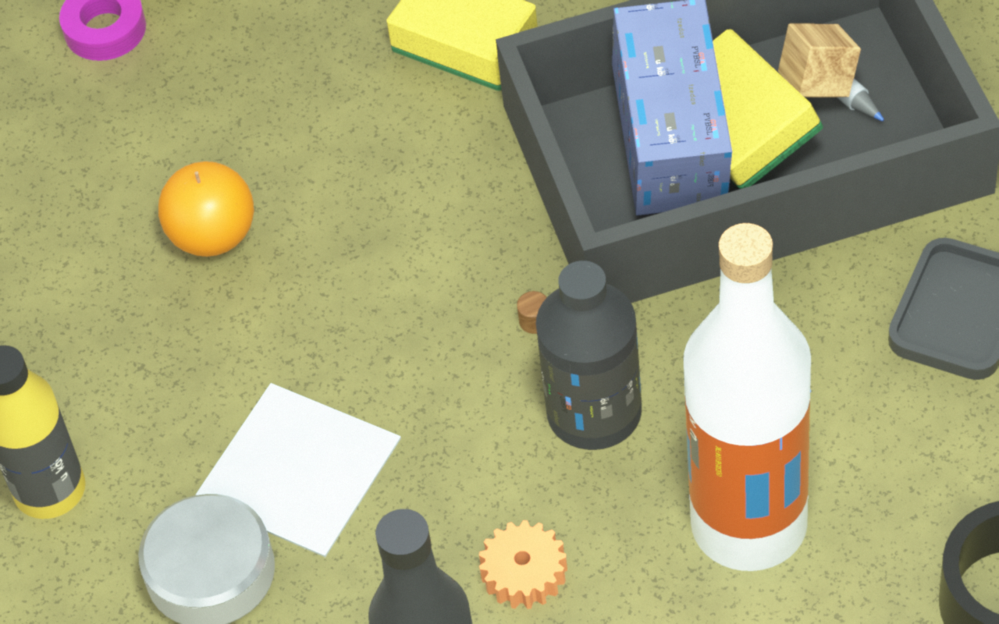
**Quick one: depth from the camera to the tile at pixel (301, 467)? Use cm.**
187 cm

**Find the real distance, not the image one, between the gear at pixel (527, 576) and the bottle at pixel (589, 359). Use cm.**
15 cm

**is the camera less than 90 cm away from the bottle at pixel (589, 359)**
no

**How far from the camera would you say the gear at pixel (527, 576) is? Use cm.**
180 cm

